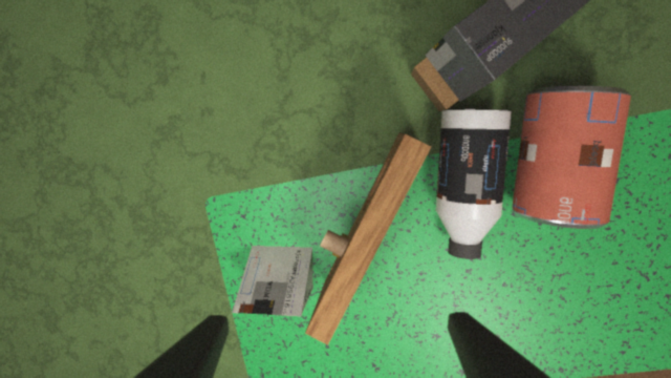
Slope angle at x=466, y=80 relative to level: 65°
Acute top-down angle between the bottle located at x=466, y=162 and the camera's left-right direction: 89°
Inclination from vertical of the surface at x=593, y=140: 88°
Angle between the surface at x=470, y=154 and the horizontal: 16°
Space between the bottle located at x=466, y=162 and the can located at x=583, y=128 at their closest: 1 centimeter
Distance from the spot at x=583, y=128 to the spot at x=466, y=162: 9 centimeters
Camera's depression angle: 78°
